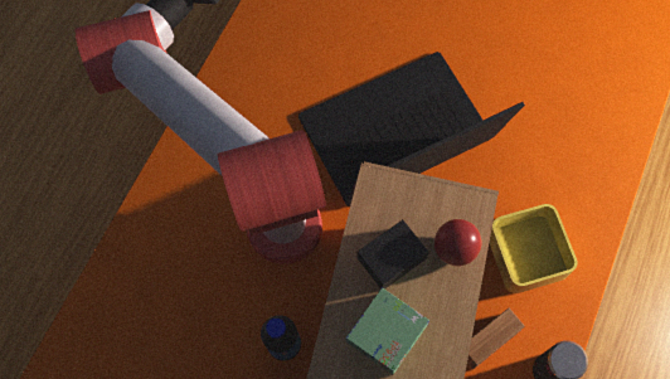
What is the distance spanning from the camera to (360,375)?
0.993 m

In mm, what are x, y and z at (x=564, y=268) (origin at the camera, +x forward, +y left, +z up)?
(1340, -428, -147)

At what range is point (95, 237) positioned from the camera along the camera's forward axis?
2080 mm

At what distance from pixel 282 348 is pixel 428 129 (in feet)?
1.723

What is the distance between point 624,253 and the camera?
2013 millimetres

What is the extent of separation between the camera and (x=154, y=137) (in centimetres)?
219.1

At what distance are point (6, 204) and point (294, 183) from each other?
147.3 centimetres

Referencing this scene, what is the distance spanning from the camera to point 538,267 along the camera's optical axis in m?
1.343

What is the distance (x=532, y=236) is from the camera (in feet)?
4.483

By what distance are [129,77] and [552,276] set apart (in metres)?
0.774

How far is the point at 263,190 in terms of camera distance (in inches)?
36.34

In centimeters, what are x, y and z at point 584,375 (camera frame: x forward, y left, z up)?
(188.9, -66.3, -49.4)

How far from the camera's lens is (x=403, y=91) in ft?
4.858

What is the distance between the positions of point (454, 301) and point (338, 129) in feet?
1.746

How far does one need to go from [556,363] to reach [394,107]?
591mm

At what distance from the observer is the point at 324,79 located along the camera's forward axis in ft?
4.950

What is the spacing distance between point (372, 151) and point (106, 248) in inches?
20.66

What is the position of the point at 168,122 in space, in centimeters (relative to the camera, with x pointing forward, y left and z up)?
(107.4, 23.5, 9.4)
